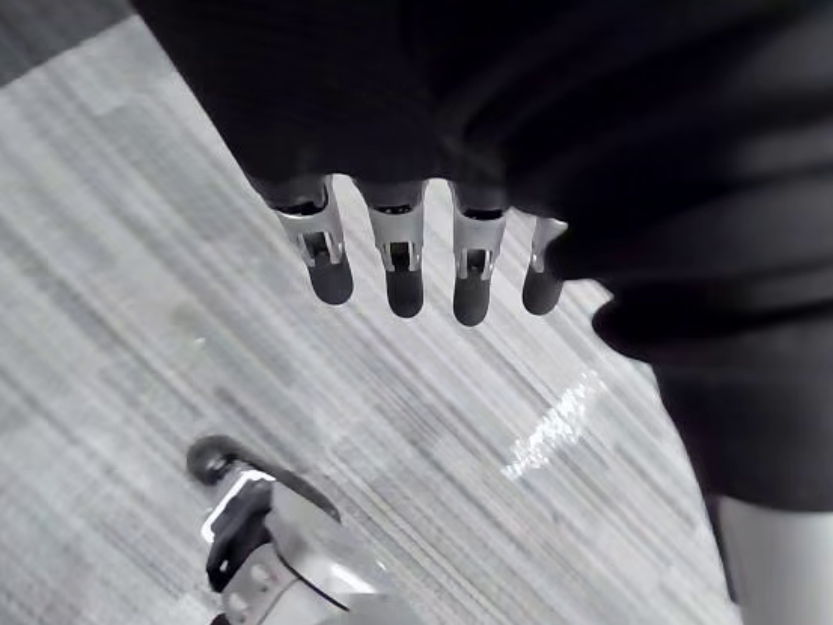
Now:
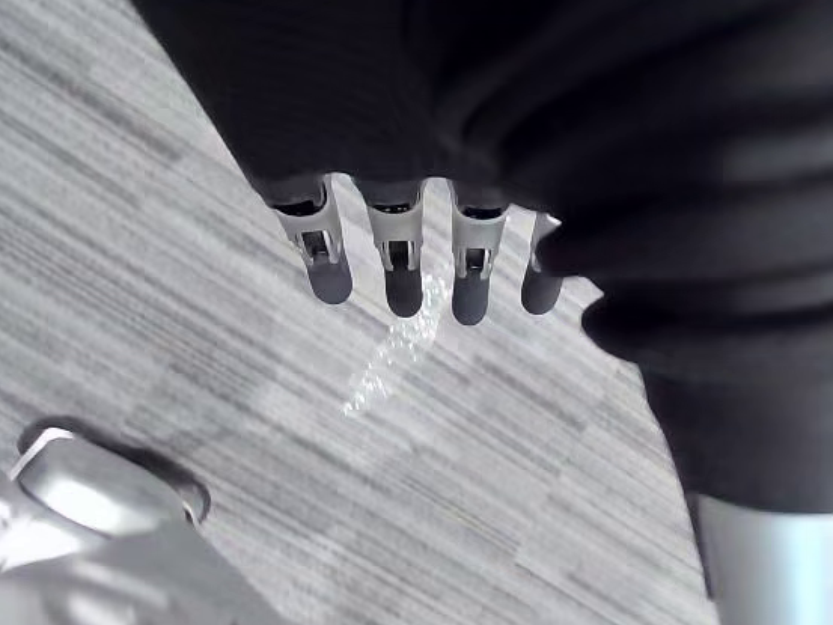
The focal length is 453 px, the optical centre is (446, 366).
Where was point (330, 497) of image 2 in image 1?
[483, 551]
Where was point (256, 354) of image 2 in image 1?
[449, 414]
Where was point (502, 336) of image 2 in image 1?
[640, 435]
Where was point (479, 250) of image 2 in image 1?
on the gripper
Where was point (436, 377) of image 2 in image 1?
[584, 460]
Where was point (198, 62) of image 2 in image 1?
on the gripper
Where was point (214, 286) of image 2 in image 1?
[427, 351]
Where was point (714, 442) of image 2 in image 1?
on the gripper
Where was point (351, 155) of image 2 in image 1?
on the gripper
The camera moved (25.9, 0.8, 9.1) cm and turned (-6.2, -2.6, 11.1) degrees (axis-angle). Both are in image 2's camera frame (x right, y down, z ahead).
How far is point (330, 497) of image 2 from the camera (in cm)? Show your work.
In image 1: (483, 551)
Lens distortion: small
With the camera's turn undone = (483, 551) rotated by (6.2, 2.6, -11.1) degrees = (531, 485)
Disparity in x = 531 - 330 = 201 px
Pixels from centre = 531 - 446 = 85 px
Depth = (focal length × move right - pixels from centre × move ahead) / disparity = (453 × 25.9 - 85 × 9.1) / 201 = (11732.7 - 773.5) / 201 = 10959.2 / 201 = 54.5 cm
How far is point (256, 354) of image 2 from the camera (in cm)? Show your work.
In image 1: (449, 414)
Lens distortion: small
With the camera's turn undone = (449, 414) rotated by (6.2, 2.6, -11.1) degrees = (474, 362)
Disparity in x = 474 - 256 = 218 px
Pixels from centre = 474 - 446 = 28 px
Depth = (focal length × move right - pixels from centre × move ahead) / disparity = (453 × 25.9 - 28 × 9.1) / 218 = (11732.7 - 254.8) / 218 = 11477.9 / 218 = 52.7 cm
